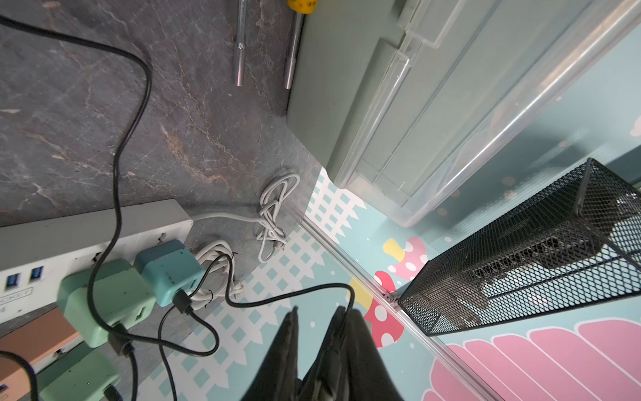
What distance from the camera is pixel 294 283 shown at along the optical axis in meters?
0.814

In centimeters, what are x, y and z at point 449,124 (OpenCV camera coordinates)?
(11.4, -6.3, 20.4)

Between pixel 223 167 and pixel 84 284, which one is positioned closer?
pixel 84 284

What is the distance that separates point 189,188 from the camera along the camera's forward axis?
0.841 feet

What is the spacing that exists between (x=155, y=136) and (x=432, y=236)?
59.2cm

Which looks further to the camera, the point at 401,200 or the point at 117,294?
the point at 401,200

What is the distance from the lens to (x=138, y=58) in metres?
0.134

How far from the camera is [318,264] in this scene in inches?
34.27

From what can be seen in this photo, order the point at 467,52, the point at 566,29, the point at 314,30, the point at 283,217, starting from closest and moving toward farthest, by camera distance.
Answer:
the point at 566,29 → the point at 467,52 → the point at 314,30 → the point at 283,217

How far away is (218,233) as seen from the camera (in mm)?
386

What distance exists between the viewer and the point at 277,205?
0.468 metres

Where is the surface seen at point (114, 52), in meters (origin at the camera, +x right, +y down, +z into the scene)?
(-0.115, -0.077, 0.127)

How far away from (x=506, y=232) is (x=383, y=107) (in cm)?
27.2

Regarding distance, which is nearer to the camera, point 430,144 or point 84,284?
point 84,284

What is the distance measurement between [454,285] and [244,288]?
617 mm

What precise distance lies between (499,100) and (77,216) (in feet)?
1.057

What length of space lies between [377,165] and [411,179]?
0.040 meters

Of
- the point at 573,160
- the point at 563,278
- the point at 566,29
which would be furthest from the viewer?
the point at 573,160

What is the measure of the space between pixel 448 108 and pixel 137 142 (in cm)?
25.1

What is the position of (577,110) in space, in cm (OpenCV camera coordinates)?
(34.1, -11.1, 30.6)

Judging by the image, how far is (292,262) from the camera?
84.9 centimetres

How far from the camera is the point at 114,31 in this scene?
12.6 centimetres

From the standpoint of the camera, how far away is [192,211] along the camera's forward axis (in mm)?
289
